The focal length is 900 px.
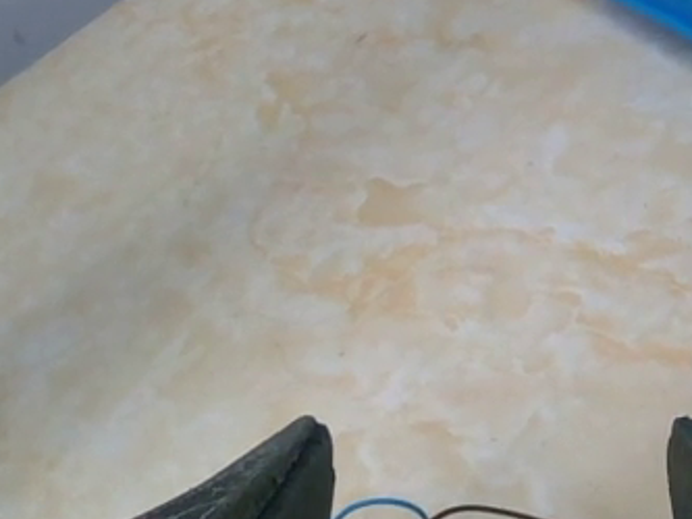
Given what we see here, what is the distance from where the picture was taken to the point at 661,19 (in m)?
0.38

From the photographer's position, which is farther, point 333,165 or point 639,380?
point 333,165

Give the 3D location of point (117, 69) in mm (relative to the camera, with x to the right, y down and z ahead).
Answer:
(-133, -113, 583)

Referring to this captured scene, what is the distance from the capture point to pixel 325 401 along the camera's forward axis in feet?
1.14

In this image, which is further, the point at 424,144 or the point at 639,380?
the point at 424,144

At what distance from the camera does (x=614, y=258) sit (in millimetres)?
332

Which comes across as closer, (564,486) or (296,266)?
(564,486)

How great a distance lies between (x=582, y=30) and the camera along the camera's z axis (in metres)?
0.43

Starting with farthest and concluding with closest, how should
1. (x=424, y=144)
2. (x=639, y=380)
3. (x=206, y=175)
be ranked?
1. (x=206, y=175)
2. (x=424, y=144)
3. (x=639, y=380)

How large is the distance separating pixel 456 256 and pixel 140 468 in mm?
148

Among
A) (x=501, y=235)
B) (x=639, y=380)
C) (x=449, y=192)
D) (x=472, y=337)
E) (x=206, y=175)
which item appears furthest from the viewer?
(x=206, y=175)

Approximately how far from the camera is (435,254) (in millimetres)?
373

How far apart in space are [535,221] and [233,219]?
152mm

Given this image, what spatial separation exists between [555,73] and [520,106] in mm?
25

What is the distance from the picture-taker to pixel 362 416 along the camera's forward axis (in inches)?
13.23

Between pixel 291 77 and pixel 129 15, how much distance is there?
6.87 inches

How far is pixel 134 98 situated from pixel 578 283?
1.044 feet

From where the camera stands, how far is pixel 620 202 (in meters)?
0.35

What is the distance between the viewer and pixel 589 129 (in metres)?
0.38

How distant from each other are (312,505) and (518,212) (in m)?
0.25

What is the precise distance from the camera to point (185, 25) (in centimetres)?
58.7

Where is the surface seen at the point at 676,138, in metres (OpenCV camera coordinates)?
(0.137, -0.051, 0.358)

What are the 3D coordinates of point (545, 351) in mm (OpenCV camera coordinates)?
(72, 33, 318)
